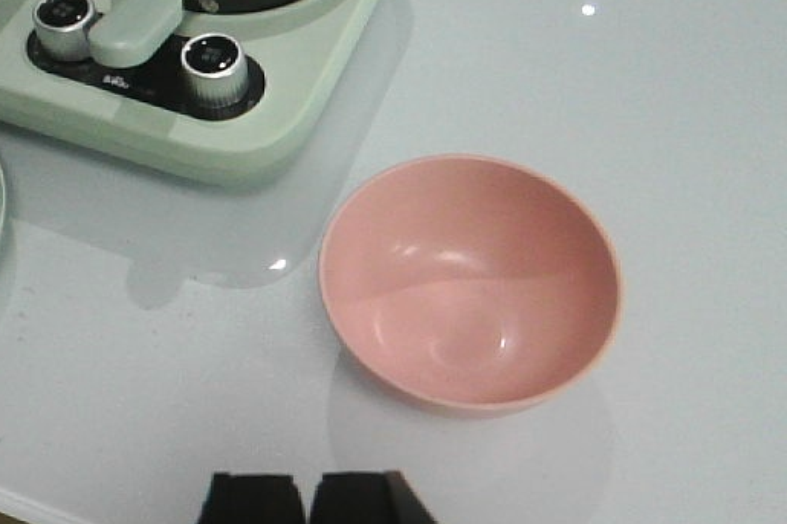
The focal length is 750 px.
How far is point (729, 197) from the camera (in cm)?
43.1
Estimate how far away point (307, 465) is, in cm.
35.9
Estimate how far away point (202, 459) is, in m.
0.36
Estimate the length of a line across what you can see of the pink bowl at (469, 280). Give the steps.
Actual size: about 13.2 cm
Edge pixels: (322, 244), (617, 321)
Apparent size = sqrt((617 - 322)^2 + (321 - 244)^2) = 305 px
